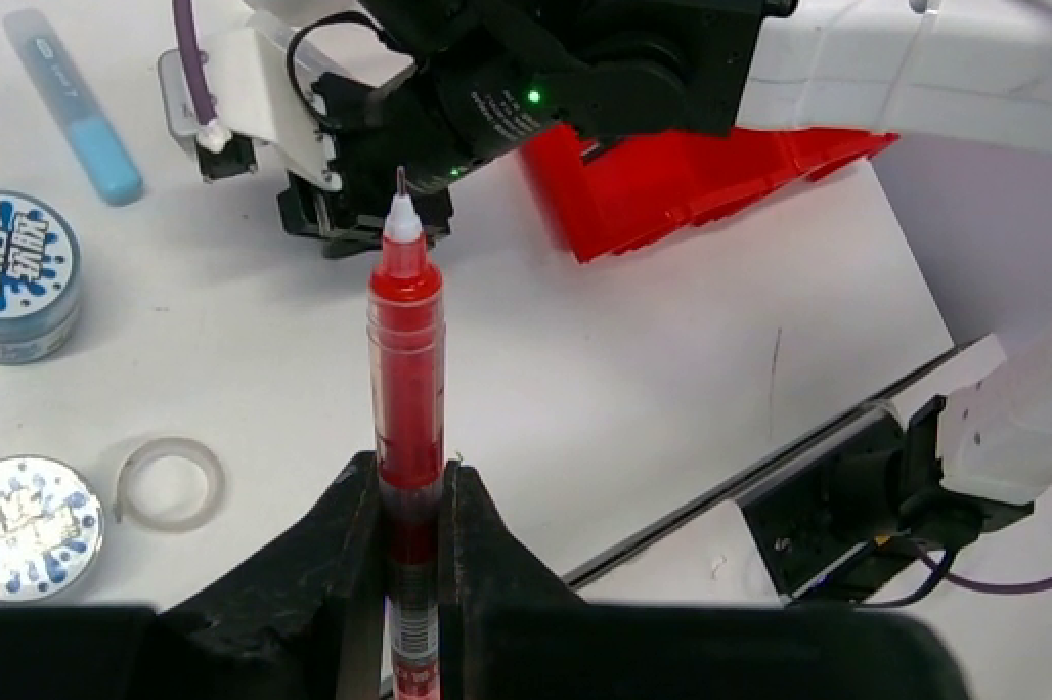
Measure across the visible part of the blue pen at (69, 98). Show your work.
Physical span ≈ 12.8 cm
Endpoints: (17, 10), (130, 202)
Apparent span = √((130 - 17)² + (202 - 10)²) = 223 px
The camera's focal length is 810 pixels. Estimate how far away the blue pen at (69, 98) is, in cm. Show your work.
Depth = focal length × physical span / apparent span = 810 × 12.8 / 223 = 46.5 cm
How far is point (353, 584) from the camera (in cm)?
8.7
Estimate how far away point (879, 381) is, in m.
0.694
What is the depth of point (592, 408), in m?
0.556
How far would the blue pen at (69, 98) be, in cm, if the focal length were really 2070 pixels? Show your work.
Depth = focal length × physical span / apparent span = 2070 × 12.8 / 223 = 118.8 cm
